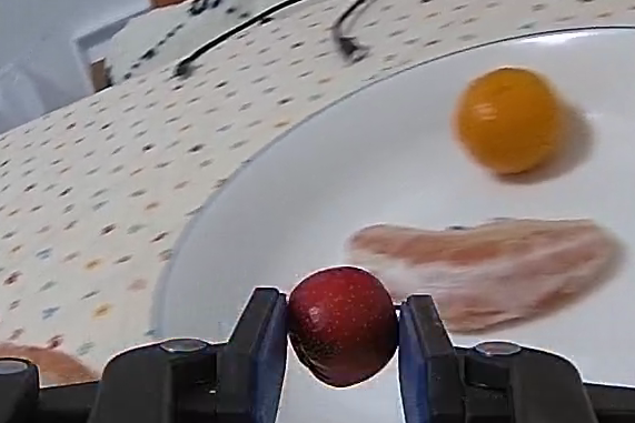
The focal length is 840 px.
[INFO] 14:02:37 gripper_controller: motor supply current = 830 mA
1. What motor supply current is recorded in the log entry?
830 mA
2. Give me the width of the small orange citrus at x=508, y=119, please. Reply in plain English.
Probably around 3.9cm.
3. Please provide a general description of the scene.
A two-jawed gripper holds a round, dark red object above a large white dish. An orange, round fruit and a pinkish, elongated item lie in the dish. The surrounding surface is pale with small multicoloured marks, and dark cables are visible in the background.
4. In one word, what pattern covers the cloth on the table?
Speckled
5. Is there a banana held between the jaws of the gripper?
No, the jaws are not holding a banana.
